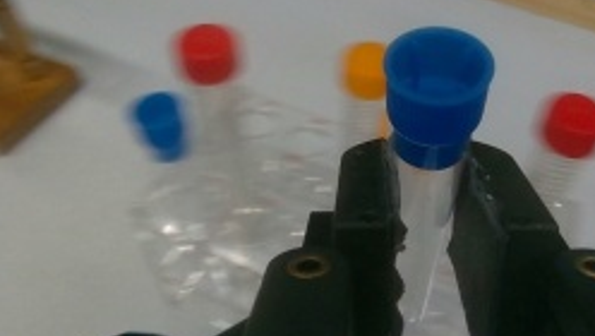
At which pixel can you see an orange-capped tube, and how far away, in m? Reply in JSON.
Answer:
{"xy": [363, 68], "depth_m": 0.174}

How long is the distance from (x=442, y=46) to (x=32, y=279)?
247 millimetres

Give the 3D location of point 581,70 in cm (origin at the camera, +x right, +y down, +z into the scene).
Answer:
(21.0, -7.2, 36.0)

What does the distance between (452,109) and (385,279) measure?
27mm

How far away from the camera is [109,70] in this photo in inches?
14.11

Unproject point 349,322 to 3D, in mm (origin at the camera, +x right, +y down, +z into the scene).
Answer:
(6, 18, 61)

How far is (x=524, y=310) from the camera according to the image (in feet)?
0.245

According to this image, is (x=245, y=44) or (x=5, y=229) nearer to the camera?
(x=5, y=229)

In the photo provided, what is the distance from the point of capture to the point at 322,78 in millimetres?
354

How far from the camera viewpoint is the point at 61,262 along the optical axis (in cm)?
26.7

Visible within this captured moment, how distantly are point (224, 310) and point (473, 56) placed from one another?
0.201 meters

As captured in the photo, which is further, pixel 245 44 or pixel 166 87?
pixel 245 44

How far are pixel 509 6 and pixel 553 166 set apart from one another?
0.999ft

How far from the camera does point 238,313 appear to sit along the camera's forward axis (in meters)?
0.243

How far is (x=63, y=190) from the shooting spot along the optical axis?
295 millimetres

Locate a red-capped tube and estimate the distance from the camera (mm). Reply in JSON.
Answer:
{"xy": [207, 54], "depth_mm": 169}

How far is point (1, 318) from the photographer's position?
0.818 ft

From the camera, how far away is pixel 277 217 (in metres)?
0.197

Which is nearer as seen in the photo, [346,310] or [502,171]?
[346,310]

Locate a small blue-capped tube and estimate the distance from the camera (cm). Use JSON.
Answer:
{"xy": [159, 126], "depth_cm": 16.4}
